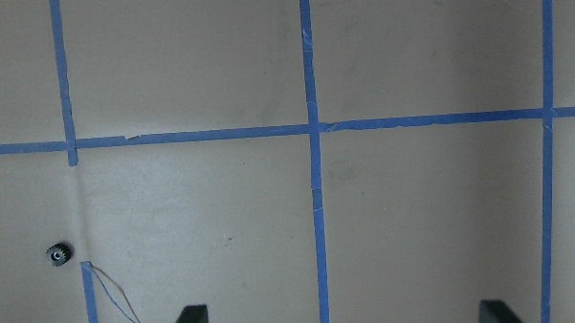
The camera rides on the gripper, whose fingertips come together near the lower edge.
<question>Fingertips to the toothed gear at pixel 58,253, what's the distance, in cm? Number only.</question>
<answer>40.1</answer>
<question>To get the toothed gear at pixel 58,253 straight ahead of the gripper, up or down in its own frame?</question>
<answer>down</answer>
